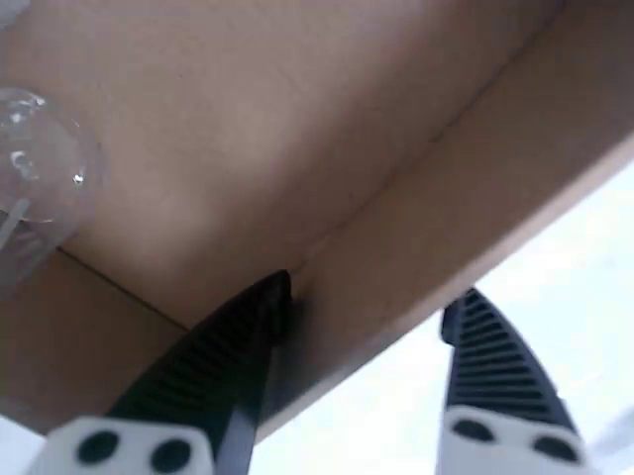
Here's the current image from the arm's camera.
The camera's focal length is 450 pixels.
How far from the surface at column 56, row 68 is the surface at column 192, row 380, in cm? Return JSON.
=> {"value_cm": 9.7}
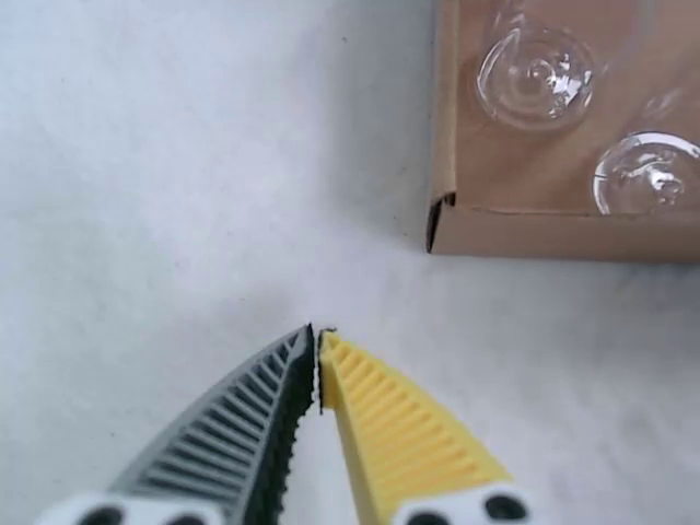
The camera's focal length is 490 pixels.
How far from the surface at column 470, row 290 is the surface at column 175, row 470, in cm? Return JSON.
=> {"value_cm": 10.9}
